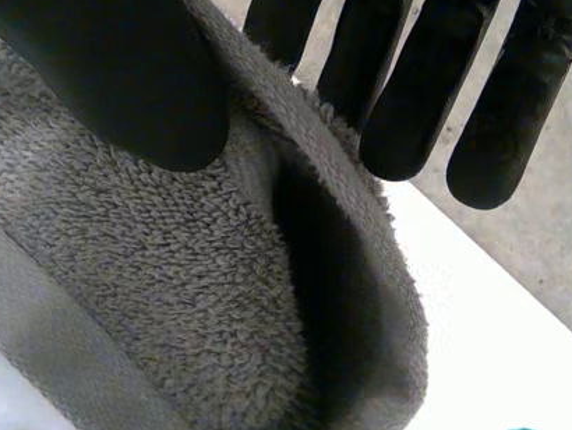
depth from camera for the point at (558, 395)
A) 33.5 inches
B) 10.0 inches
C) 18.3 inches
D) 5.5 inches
C) 18.3 inches

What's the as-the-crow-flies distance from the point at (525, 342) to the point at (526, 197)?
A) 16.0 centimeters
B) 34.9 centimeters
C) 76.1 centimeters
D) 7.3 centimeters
A) 16.0 centimeters

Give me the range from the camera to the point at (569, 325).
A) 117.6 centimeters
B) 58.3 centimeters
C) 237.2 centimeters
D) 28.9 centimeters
B) 58.3 centimeters

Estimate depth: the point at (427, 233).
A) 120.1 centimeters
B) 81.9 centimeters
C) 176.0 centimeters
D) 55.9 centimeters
D) 55.9 centimeters

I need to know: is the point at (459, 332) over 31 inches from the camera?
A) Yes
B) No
B) No

